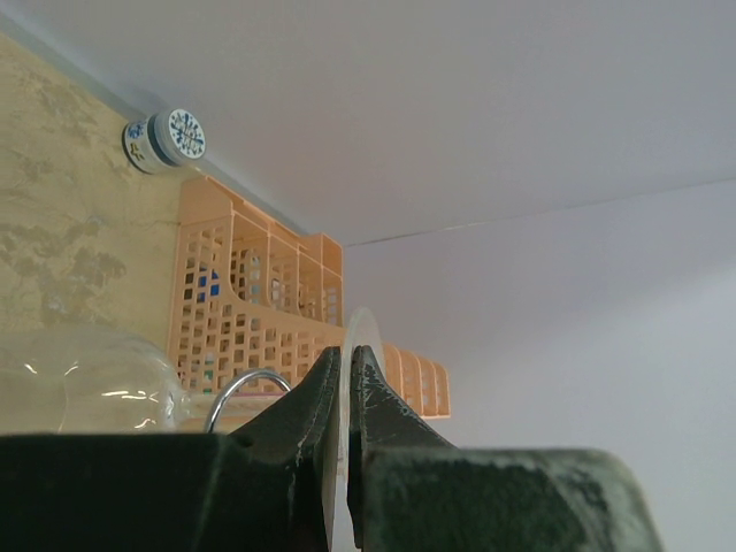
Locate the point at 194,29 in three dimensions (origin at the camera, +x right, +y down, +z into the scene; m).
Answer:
(-0.187, -0.261, 0.462)

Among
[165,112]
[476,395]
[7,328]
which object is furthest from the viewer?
[476,395]

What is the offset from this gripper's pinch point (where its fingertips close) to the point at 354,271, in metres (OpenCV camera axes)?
(-0.036, -0.043, 0.881)

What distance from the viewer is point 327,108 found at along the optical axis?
590 millimetres

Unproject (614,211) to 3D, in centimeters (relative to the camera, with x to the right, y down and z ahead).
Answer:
(46.1, -13.2, 85.1)

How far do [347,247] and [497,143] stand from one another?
468 mm

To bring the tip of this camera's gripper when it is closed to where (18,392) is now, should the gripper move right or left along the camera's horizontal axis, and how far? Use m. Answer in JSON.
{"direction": "left", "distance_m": 0.292}

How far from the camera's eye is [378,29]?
0.471 metres

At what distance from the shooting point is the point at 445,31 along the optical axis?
0.477 meters

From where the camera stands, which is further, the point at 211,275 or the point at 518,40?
the point at 211,275

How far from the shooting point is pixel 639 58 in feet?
1.692

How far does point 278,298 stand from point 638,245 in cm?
65.8

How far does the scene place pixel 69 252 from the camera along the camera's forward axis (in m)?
0.445

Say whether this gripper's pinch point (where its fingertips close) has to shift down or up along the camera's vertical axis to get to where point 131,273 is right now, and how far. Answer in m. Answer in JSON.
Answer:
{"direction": "up", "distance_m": 0.033}

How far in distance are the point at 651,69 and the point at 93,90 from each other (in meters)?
0.654

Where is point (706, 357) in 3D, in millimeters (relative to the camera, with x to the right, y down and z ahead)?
(565, 131, 751)

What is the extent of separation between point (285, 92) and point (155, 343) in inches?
13.58

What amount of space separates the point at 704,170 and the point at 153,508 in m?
0.955

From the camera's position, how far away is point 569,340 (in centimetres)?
83.4

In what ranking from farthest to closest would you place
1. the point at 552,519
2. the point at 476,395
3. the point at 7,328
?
1. the point at 476,395
2. the point at 7,328
3. the point at 552,519

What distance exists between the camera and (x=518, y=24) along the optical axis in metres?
0.470

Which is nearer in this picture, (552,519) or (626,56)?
(552,519)

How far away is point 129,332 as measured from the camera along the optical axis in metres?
0.496

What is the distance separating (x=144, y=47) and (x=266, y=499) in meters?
0.566

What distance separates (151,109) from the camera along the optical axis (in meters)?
0.561

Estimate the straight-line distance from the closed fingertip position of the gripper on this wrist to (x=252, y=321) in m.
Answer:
0.387

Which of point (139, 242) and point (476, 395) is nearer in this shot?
point (139, 242)
